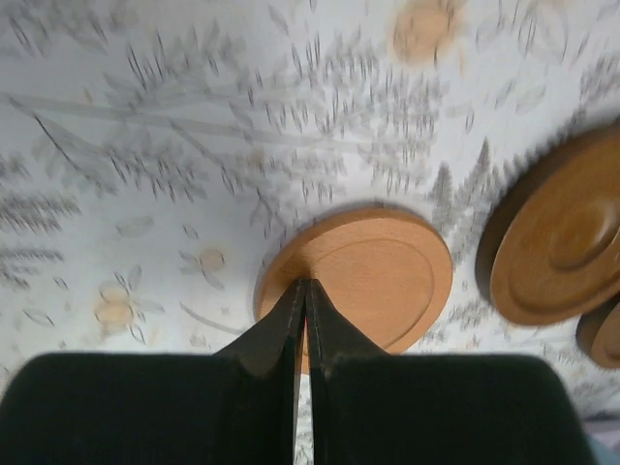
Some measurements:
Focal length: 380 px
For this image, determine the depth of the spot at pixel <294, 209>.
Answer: roughly 13.9 centimetres
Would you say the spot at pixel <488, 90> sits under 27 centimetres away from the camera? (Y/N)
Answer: Y
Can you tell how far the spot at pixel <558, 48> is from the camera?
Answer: roughly 13.4 centimetres
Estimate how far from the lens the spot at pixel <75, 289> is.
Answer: roughly 13.1 centimetres
